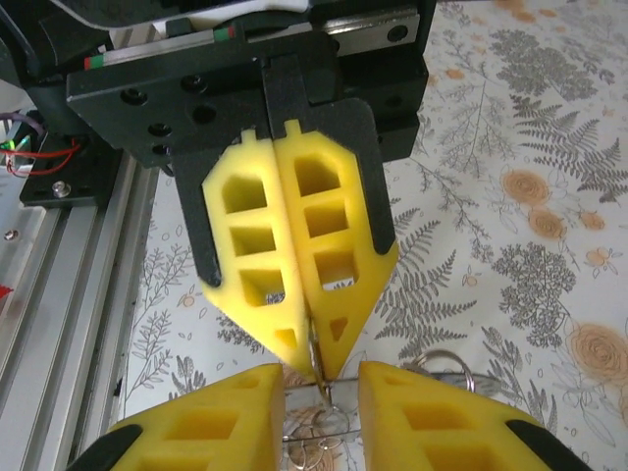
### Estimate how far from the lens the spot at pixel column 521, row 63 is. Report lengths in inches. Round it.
18 in

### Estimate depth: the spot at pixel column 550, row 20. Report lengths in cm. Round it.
51 cm

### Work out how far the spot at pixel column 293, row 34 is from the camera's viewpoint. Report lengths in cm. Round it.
10 cm

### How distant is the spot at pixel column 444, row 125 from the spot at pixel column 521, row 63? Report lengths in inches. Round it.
6 in

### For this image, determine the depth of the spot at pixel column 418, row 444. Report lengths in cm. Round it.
6 cm

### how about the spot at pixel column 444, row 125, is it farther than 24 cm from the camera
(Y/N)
Y

